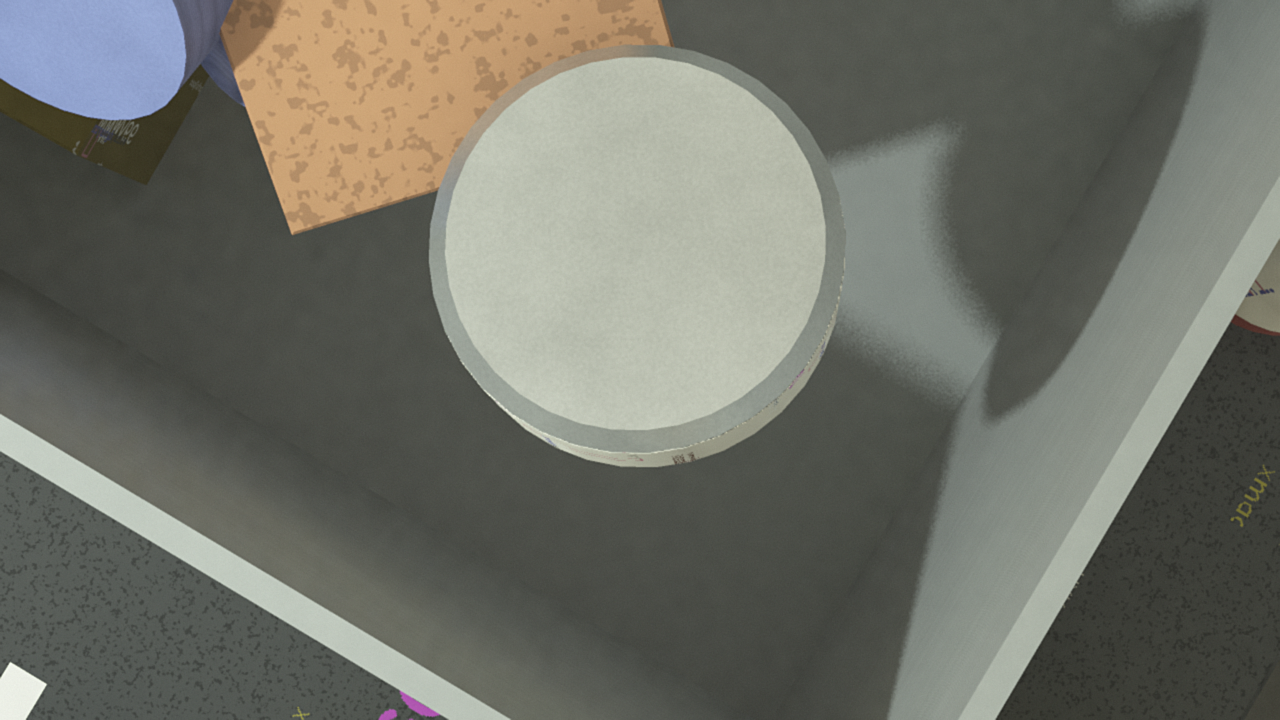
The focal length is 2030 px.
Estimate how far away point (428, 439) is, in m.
0.593
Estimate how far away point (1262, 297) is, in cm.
54.5
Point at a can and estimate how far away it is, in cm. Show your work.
Position in the image: (639, 254)
Edges: (637, 45), (637, 466)
Span in the image = 466 − 45 = 421 px
True span ≈ 8.6 cm
Depth = focal length × true span / span in the image = 2030 × 8.6 / 421 = 41.5 cm
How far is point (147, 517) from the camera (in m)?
0.376
